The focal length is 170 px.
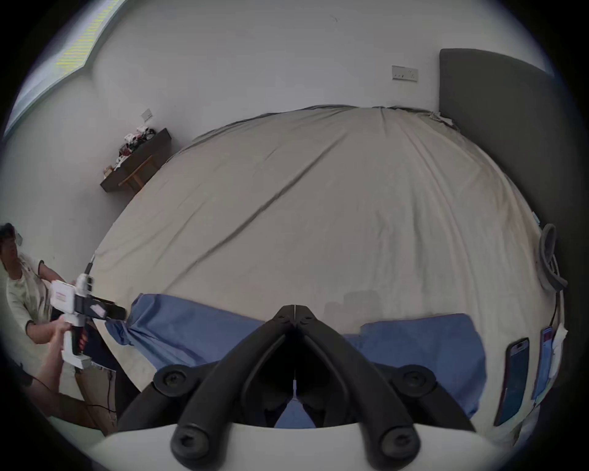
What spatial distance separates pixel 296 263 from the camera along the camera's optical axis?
0.948 ft

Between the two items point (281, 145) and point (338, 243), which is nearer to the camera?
point (338, 243)

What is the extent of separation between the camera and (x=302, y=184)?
1.386ft

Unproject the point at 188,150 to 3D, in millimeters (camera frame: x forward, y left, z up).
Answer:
(1005, 753, 612)

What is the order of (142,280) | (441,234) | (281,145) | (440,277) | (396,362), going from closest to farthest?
(396,362), (440,277), (441,234), (142,280), (281,145)

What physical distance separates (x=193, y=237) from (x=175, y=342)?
25.2cm

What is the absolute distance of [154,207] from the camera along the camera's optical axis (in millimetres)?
584

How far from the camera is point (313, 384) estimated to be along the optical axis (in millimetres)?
68

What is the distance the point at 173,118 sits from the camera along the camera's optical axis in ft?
3.62

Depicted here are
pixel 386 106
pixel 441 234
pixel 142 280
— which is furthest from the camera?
pixel 386 106

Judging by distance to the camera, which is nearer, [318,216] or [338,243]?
[338,243]

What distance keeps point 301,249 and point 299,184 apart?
0.627ft

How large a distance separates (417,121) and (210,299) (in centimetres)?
109.6

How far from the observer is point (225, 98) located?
976 mm

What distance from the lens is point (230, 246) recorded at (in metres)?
0.34

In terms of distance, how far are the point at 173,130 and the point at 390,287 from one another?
1.97m

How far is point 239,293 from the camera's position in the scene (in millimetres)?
275

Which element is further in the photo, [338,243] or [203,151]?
[203,151]

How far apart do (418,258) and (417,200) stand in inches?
5.90

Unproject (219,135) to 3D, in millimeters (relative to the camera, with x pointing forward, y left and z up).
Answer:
(1003, 511, 691)

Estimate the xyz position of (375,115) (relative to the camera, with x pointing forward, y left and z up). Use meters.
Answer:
(0.717, -0.428, 0.640)

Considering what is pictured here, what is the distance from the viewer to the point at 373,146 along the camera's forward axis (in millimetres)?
491

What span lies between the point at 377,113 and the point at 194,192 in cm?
98.1
